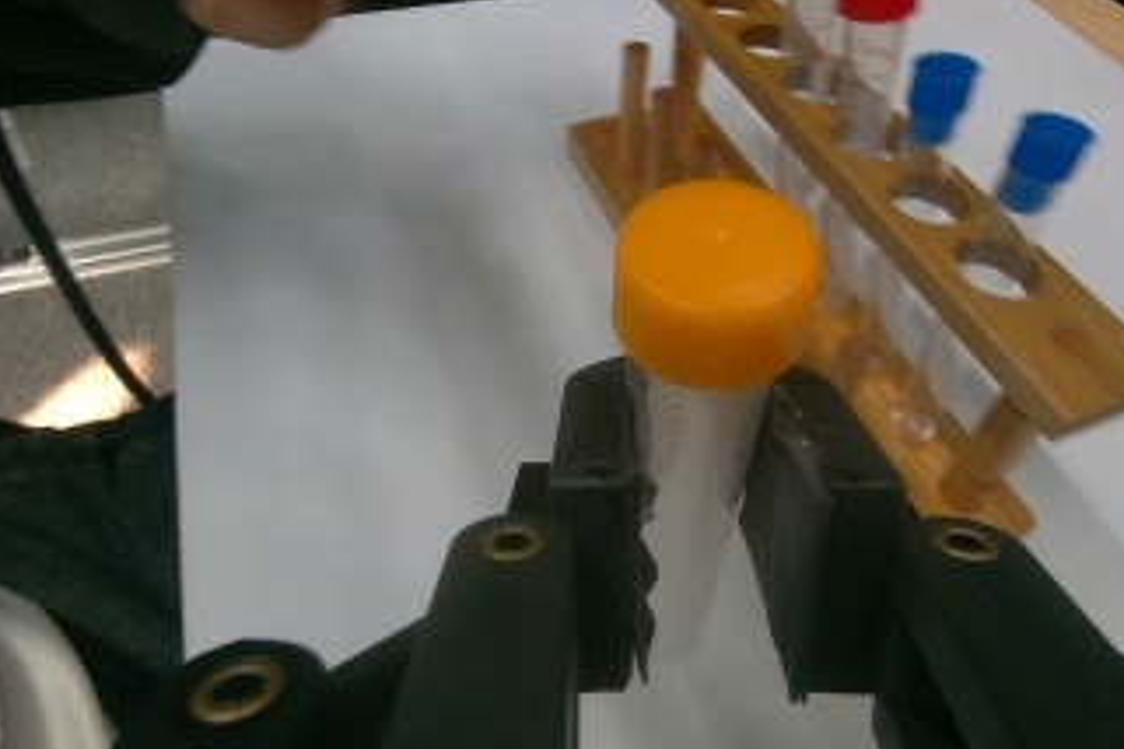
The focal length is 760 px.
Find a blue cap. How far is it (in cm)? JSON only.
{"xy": [947, 71], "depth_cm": 18.7}
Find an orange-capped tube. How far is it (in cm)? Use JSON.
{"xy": [716, 250], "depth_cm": 6.2}
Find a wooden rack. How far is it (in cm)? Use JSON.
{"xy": [1076, 369], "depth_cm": 17.7}
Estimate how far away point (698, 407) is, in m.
0.07
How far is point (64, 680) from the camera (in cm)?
24.5
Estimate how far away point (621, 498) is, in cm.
7.5
